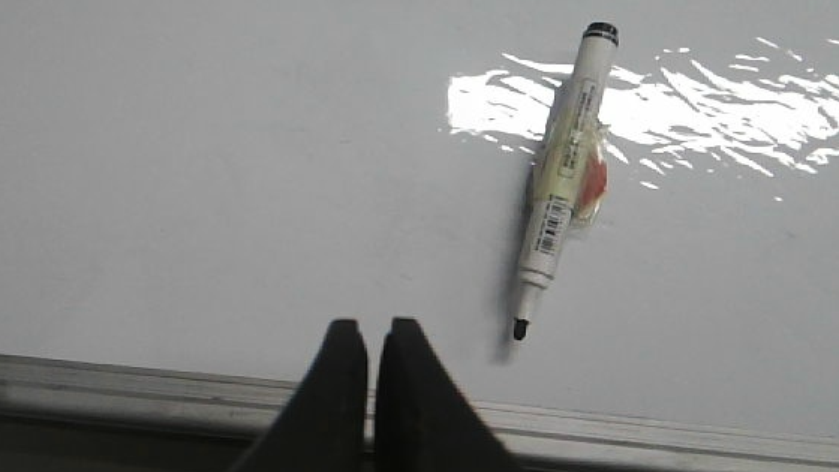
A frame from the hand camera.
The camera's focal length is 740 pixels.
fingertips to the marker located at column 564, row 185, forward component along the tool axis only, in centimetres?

Approx. 17.7 centimeters.

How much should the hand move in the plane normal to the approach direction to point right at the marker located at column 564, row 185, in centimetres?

7.8 centimeters right, then 4.1 centimeters down.

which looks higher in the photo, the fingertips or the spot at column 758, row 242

The spot at column 758, row 242.

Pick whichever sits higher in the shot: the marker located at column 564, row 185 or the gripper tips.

The marker located at column 564, row 185.

